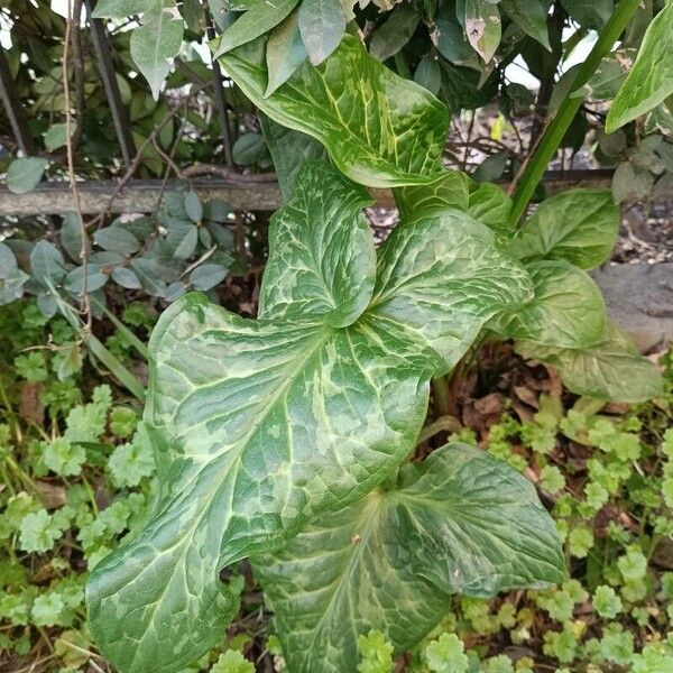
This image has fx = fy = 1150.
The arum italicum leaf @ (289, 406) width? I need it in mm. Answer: 194 mm
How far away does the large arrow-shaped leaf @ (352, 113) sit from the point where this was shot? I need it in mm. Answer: 869 mm
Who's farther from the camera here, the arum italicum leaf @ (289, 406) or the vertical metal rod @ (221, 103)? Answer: the vertical metal rod
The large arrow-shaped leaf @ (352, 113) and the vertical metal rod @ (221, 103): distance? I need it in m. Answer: 0.230 m
